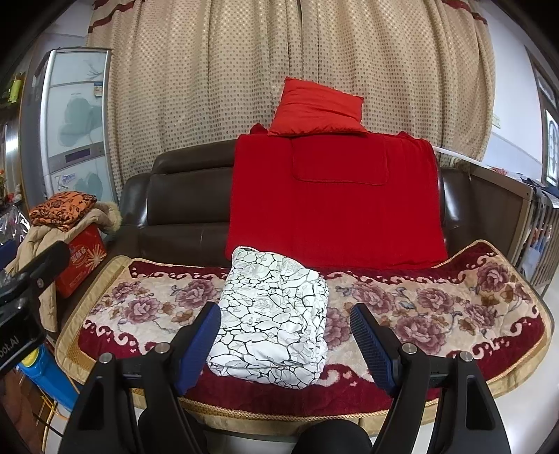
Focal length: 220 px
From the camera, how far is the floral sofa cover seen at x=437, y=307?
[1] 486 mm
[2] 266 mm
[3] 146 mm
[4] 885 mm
[1]
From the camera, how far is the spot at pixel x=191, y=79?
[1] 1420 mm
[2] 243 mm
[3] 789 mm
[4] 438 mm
[3]
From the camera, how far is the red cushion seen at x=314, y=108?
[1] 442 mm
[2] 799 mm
[2]
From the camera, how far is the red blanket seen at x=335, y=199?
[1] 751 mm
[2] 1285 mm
[1]
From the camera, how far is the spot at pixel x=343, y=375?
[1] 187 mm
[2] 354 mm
[2]
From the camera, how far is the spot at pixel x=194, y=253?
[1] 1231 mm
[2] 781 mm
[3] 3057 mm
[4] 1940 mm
[2]
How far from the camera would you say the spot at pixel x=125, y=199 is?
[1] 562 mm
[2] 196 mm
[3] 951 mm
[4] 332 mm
[3]
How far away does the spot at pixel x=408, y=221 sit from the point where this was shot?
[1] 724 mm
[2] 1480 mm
[1]
